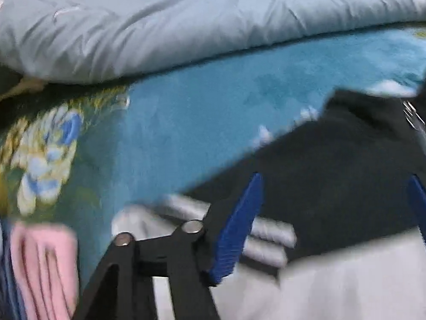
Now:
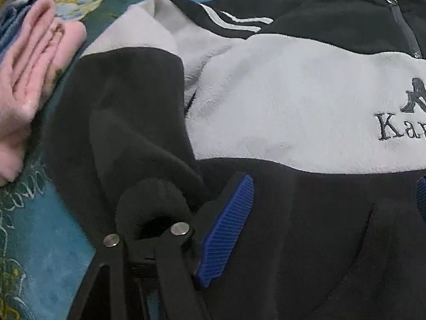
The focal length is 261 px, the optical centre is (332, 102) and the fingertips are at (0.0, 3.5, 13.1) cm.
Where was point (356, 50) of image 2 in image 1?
[393, 231]
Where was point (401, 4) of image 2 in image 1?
out of view
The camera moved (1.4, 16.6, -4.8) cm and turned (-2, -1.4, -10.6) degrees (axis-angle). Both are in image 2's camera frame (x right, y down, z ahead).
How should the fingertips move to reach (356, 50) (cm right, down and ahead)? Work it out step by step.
Same point in image 1: (393, 231)
Lens distortion: too large to triangulate
Depth ~ 24.0 cm
Right of the camera ~ 2.3 cm
Down from the camera ~ -5.0 cm
Offset = (right, down, depth) - fingertips = (2.3, -5.0, 24.0) - (0.0, 3.5, 13.1) = (2.3, -8.5, 10.9) cm
Between the fingers? no
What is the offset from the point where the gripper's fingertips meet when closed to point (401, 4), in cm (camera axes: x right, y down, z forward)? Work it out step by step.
Same point in image 1: out of view, so can't triangulate
Depth ~ 30.9 cm
Right of the camera ~ 8.9 cm
Down from the camera ~ -12.6 cm
Offset = (right, down, depth) - fingertips = (8.9, -12.6, 30.9) - (0.0, 3.5, 13.1) = (8.9, -16.1, 17.8) cm
Between the fingers? no
